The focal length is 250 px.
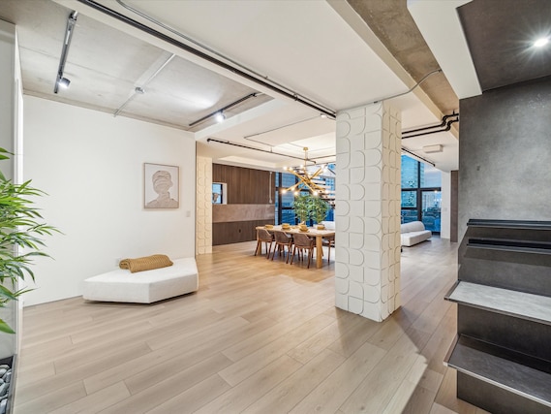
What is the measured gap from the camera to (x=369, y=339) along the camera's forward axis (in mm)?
2497

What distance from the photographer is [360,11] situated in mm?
1749

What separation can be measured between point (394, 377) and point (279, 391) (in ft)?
3.10

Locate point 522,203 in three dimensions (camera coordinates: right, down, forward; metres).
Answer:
(1.83, -0.03, 1.71)

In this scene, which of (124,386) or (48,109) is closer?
(124,386)

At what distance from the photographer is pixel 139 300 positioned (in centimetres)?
345

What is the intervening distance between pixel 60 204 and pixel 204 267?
8.88 feet

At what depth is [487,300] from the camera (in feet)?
5.09

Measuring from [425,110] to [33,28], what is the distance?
426cm

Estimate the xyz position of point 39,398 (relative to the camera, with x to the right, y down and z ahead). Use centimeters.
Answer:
(-170, 138, 187)

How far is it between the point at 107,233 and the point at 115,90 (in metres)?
2.20

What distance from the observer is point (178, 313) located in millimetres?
3209

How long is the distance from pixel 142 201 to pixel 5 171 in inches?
94.8

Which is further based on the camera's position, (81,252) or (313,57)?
(81,252)

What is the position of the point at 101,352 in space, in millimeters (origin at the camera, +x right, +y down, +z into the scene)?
(-1644, 1379, 2427)

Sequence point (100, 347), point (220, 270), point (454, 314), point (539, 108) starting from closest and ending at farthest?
point (539, 108)
point (100, 347)
point (454, 314)
point (220, 270)

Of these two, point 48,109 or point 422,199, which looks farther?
point 422,199

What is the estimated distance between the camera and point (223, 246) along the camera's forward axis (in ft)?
26.8

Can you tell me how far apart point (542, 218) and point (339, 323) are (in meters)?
2.11

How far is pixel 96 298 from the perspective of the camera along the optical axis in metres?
3.52

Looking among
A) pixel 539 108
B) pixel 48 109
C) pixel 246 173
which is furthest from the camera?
pixel 246 173

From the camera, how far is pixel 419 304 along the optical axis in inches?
132

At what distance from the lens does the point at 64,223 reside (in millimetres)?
3780
